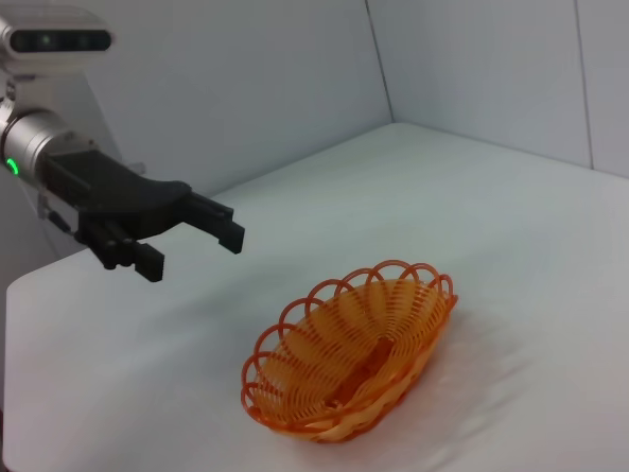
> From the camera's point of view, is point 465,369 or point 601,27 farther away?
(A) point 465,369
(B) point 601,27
B
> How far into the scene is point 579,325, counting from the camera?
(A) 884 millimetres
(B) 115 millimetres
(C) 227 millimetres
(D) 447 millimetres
D
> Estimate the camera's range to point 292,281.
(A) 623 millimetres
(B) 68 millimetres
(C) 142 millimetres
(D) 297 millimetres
A
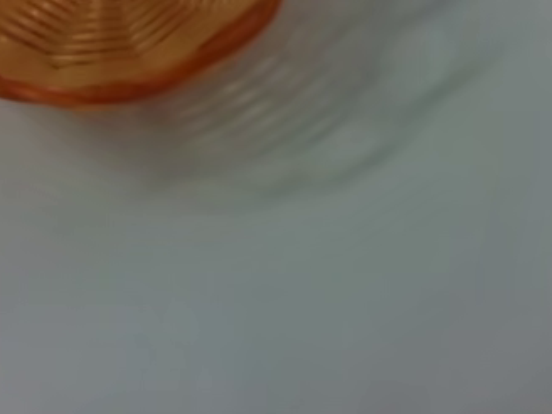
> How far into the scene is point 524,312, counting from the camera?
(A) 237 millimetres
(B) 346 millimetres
A
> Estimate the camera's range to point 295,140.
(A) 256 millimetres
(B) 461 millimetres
A
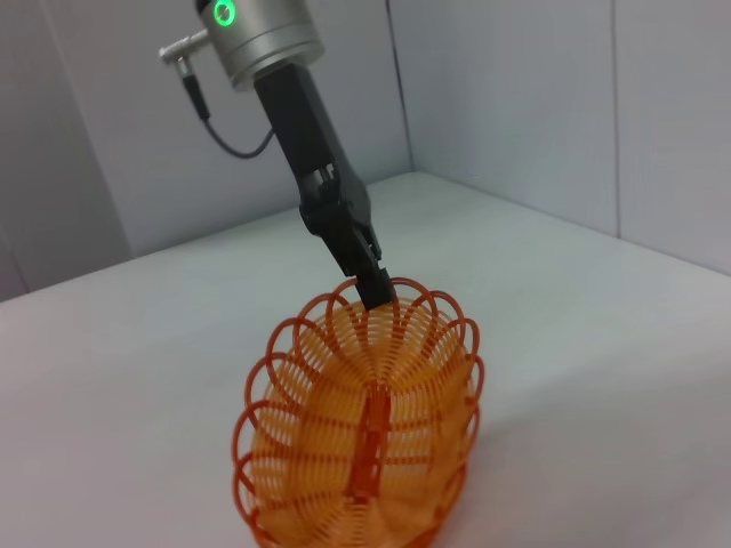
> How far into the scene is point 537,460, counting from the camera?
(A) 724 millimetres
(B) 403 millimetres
B
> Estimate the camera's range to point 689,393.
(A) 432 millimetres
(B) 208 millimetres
A
